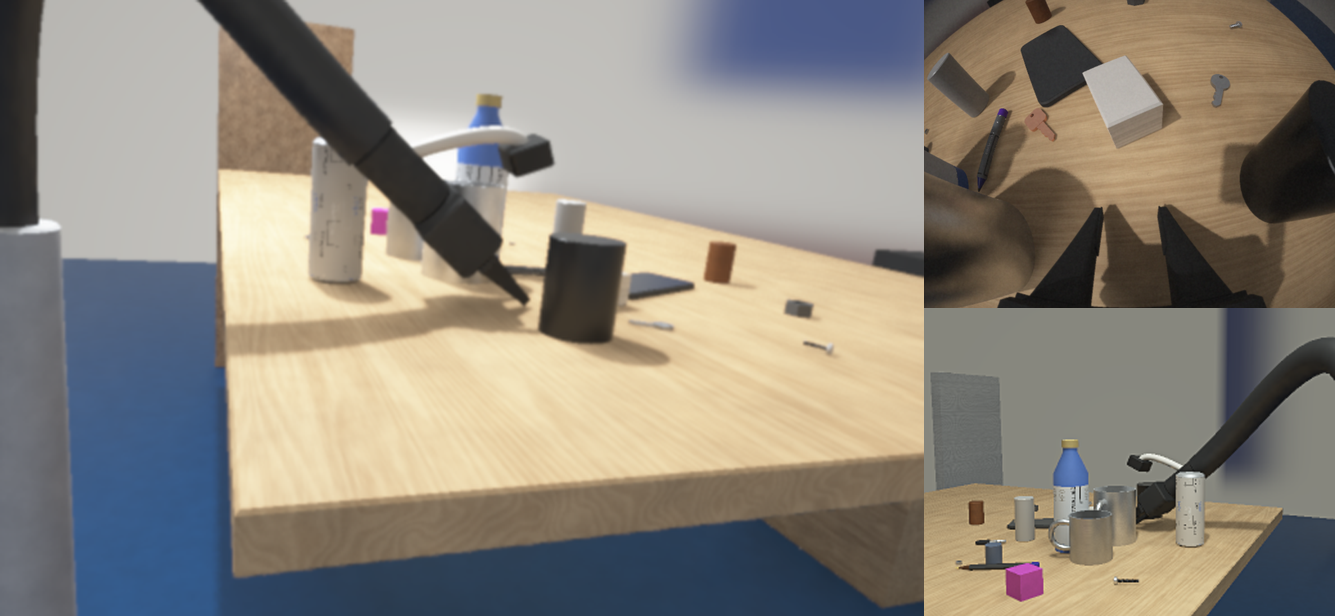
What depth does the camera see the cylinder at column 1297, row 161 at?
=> 57 millimeters
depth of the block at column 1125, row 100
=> 114 millimeters
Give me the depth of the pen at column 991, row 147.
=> 146 millimeters
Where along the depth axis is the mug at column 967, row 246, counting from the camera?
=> 59 millimeters
